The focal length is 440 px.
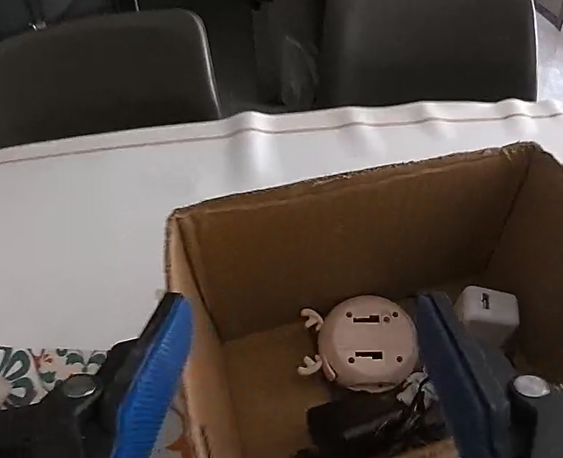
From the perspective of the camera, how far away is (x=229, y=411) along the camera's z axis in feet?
0.88

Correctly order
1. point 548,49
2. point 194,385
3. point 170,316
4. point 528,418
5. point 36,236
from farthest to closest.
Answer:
point 548,49 → point 36,236 → point 194,385 → point 170,316 → point 528,418

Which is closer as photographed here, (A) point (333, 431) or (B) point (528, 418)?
(B) point (528, 418)

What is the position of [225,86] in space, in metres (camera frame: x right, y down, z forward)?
(-0.256, -0.634, 1.898)

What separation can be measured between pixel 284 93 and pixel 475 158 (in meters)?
1.55

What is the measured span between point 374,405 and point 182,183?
30.9cm

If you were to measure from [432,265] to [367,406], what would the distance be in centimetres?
12.0

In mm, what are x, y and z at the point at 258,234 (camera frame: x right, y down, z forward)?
(-13, 3, 253)

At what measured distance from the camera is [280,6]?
4.730 feet

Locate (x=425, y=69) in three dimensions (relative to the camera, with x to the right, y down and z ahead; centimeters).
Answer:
(23.7, -26.0, 66.6)

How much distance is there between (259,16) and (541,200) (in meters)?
1.47

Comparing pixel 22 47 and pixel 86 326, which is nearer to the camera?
pixel 86 326

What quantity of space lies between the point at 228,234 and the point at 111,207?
0.25 metres

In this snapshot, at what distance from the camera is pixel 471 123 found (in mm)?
512

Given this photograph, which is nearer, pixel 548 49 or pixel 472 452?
pixel 472 452

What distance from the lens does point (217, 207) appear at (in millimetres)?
234

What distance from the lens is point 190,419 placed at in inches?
6.25

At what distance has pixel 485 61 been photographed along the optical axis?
651 mm

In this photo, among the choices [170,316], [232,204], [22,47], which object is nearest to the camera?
[170,316]

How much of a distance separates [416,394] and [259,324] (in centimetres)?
12.5

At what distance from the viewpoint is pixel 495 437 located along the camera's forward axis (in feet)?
0.23

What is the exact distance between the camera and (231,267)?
27.0 centimetres

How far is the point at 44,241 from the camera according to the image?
16.61 inches
